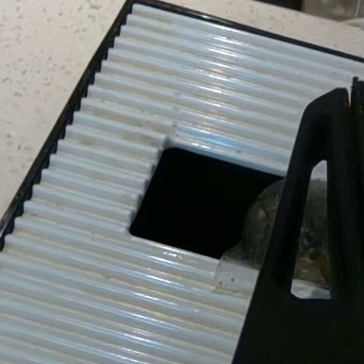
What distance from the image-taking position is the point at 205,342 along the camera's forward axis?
0.494 ft

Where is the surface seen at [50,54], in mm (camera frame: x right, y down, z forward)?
(-75, -76, 379)

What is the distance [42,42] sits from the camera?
15.13 inches

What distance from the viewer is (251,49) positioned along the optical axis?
0.636 ft

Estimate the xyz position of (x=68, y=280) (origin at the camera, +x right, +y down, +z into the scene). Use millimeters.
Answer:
(-26, 24, 160)

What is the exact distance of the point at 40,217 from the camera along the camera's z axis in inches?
6.70

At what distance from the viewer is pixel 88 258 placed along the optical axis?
0.163 metres

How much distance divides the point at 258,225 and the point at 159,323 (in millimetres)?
39

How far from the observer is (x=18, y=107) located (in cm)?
35.8

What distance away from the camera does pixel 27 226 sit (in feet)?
0.550

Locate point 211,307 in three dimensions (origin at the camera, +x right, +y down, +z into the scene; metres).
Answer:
(0.008, 0.031, 0.155)

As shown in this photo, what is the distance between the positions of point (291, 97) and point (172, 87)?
0.119 feet

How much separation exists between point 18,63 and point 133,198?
0.767 ft

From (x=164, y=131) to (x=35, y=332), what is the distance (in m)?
0.062

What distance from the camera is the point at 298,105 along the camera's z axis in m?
0.182

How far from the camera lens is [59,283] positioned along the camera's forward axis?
161 mm

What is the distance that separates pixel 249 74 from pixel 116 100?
0.133 feet
